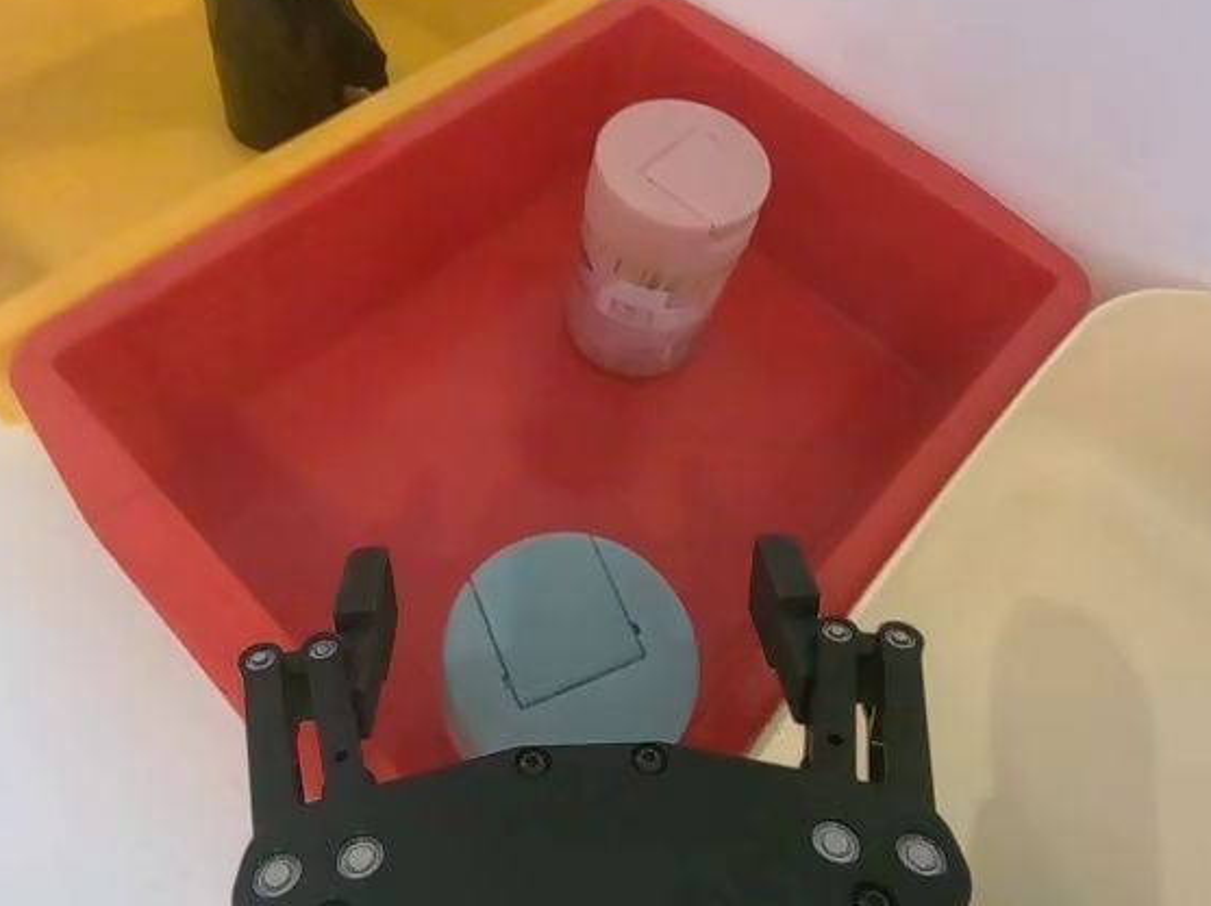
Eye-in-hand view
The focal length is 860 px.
1. Looking at the picture, what's the actual width of the pink canister near (x=666, y=233)? Report lengths in m. Roughly is fine.
I'd put it at 0.05m.
2. what length is the pink canister near (x=666, y=233)
Report lengths in m. Roughly is fine.
It's 0.09m long.
3. What depth does the camera see the red bin near (x=231, y=331) at? Report lengths in m. Roughly is fine.
It's roughly 0.24m from the lens.
4. distance camera the blue-grey canister near (x=557, y=646)
Report lengths in m. Roughly is fine.
Its depth is about 0.16m.
5. At what distance from the camera does the pink canister near (x=666, y=233) appear? Report lengths in m. Roughly is fine.
It's roughly 0.23m from the lens.
6. what is distance between the pink canister near (x=666, y=233) and the red bin near (x=231, y=331)
Report lengths in m. Roughly is fine.
Looks like 0.12m.
